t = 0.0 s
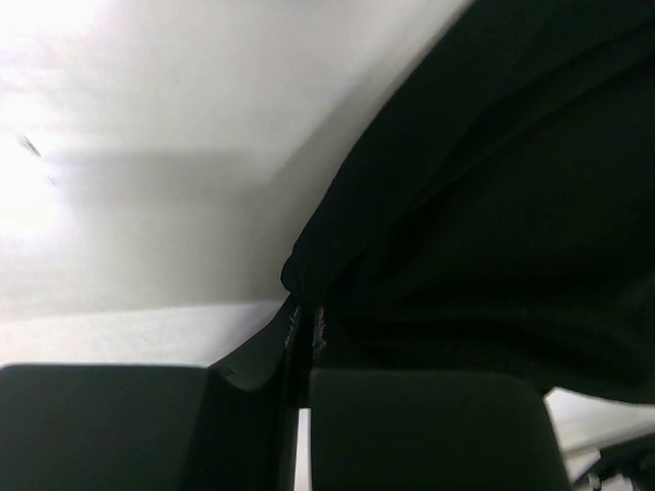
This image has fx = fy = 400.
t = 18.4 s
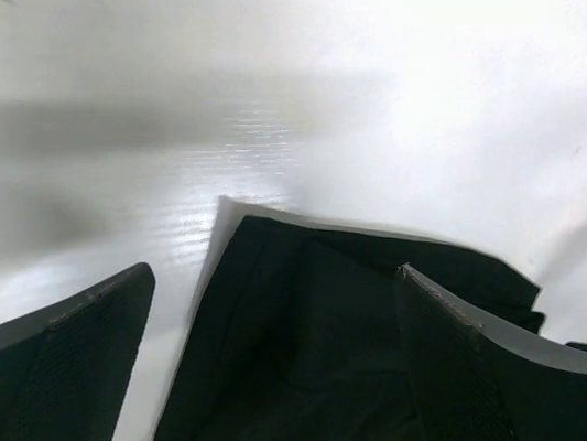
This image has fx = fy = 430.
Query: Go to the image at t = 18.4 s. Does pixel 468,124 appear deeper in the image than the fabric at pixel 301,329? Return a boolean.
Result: True
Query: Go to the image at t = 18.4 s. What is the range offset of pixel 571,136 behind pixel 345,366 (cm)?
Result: Roughly 8.8cm.
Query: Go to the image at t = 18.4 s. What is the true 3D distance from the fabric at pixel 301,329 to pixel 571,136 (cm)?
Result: Roughly 26.4cm.
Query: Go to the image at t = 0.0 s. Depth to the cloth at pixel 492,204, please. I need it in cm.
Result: Roughly 14.6cm.
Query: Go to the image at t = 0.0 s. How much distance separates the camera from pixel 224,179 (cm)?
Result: Roughly 11.4cm.
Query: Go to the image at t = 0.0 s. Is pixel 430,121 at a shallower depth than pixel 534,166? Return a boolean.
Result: True
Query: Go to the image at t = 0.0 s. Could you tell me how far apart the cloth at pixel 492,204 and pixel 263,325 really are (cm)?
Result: Roughly 9.6cm.
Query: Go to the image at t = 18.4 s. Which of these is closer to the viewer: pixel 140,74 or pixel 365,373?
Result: Pixel 140,74.
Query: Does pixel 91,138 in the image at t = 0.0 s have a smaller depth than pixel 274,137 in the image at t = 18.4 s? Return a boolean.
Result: True
